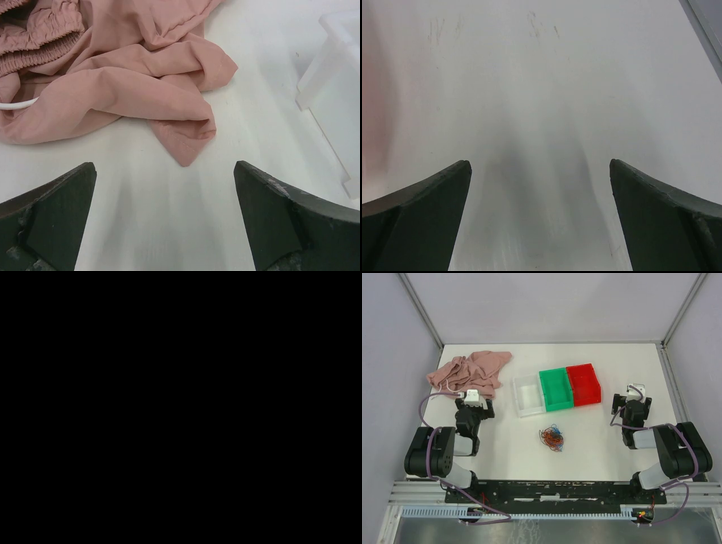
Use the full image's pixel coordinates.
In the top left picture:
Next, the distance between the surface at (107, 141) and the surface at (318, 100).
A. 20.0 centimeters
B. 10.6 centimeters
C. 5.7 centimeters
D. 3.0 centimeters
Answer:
A
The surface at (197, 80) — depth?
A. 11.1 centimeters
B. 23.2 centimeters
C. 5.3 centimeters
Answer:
B
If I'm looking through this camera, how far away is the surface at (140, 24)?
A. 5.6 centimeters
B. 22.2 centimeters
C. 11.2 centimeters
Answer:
B
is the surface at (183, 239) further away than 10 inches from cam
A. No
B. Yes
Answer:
A
